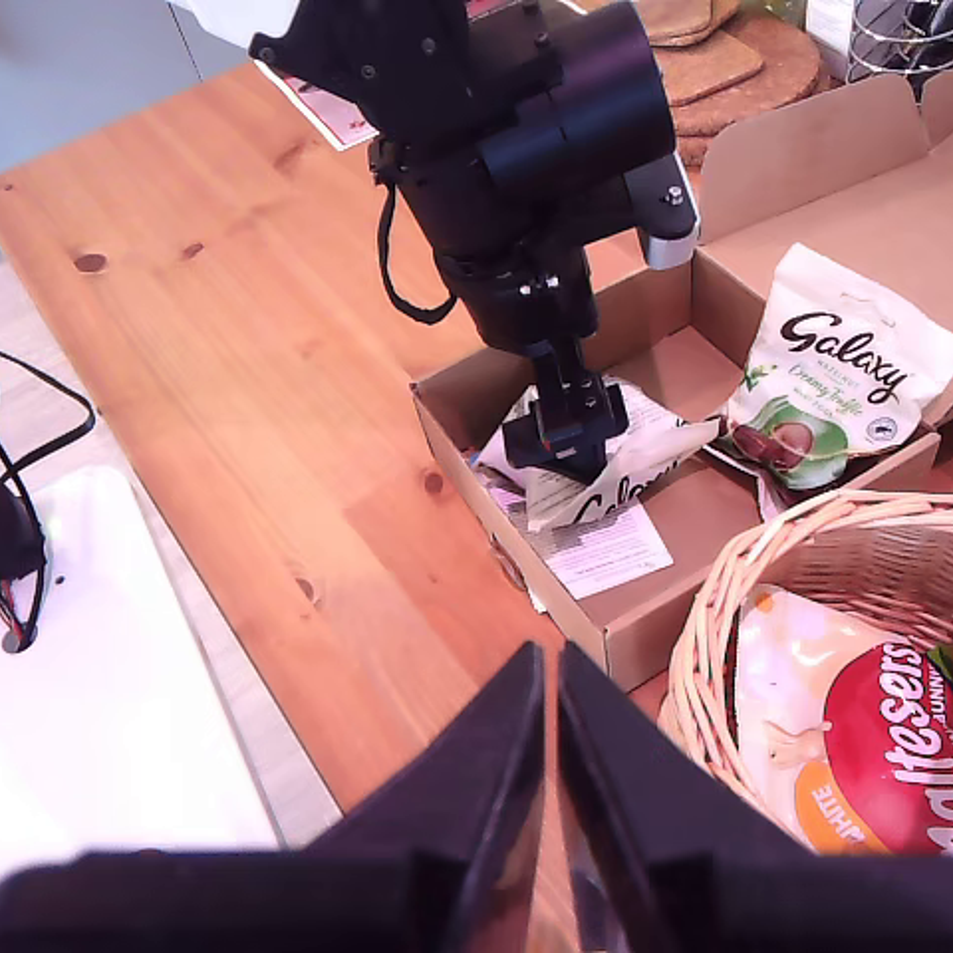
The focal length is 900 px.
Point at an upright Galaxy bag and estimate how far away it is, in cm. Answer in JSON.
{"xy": [834, 380], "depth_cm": 47.7}
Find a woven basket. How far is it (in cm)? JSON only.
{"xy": [745, 576], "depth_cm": 34.9}
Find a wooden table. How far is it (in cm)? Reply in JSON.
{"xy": [207, 320], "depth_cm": 67.3}
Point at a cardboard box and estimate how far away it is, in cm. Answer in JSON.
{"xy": [626, 632], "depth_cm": 40.0}
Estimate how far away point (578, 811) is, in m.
0.10
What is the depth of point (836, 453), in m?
0.46
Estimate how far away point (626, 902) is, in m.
0.08
